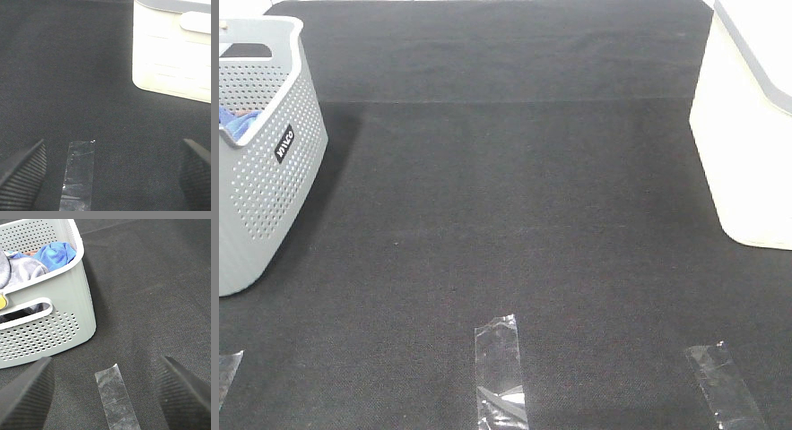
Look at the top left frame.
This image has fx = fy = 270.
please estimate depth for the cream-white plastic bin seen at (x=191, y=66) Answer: I'd say 0.314 metres.
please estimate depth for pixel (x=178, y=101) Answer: I'd say 0.380 metres.
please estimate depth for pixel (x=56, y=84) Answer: I'd say 0.408 metres.
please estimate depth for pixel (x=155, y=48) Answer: I'd say 0.305 metres.
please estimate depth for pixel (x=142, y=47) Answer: I'd say 0.310 metres.
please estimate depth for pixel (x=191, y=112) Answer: I'd say 0.368 metres.
